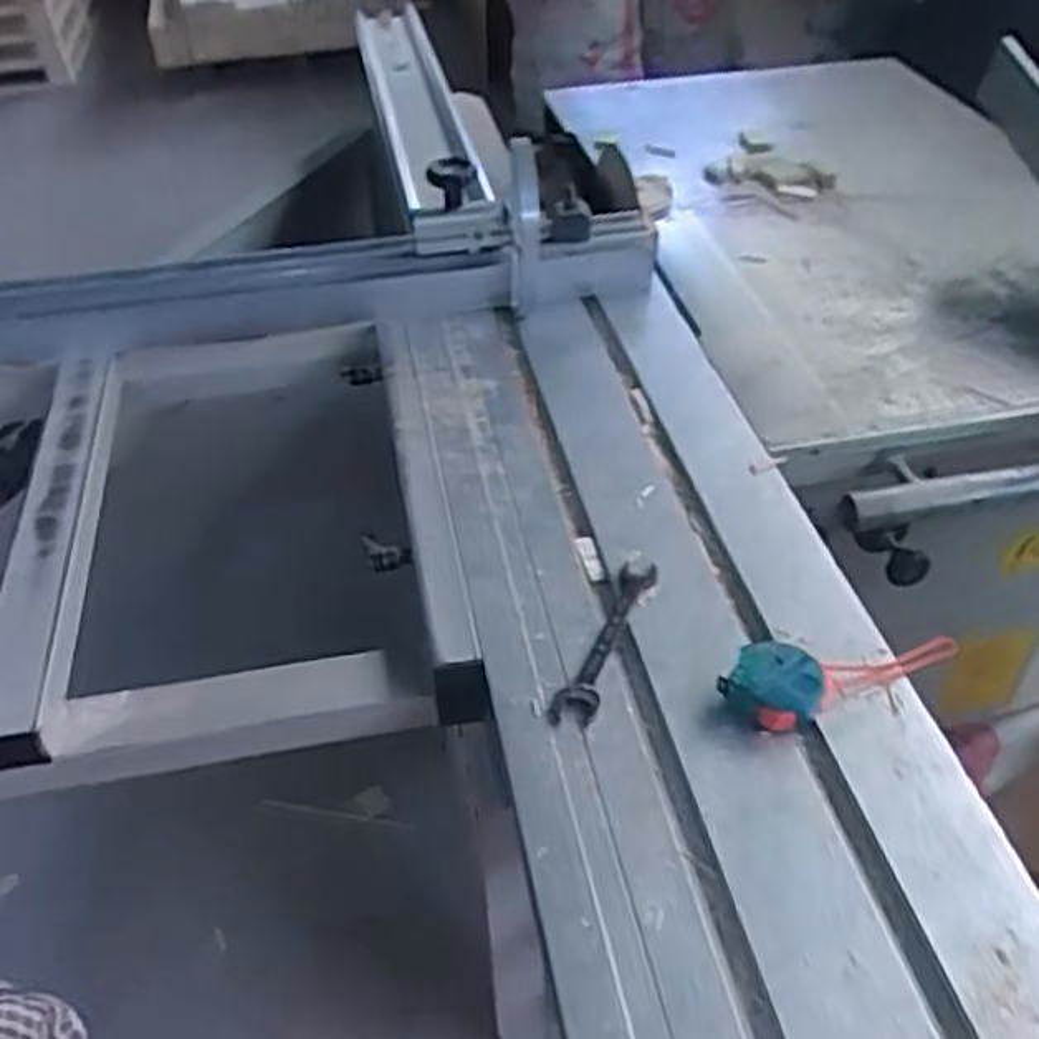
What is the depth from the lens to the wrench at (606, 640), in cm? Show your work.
Opposite edges: (633, 566), (553, 726)
True span across the line of sight ≈ 14.3 cm
Span in pixels = √((633 - 553)² + (726 - 566)²) = 179 px
Focal length ≈ 990 px
Depth = focal length × true span / span in pixels = 990 × 14.3 / 179 = 79.1 cm
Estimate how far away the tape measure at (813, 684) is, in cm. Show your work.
Opposite edges: (734, 662), (951, 657)
True span across the line of sight ≈ 16.5 cm
Span in pixels = √((951 - 734)² + (662 - 657)²) = 217 px
Depth = focal length × true span / span in pixels = 990 × 16.5 / 217 = 75.3 cm
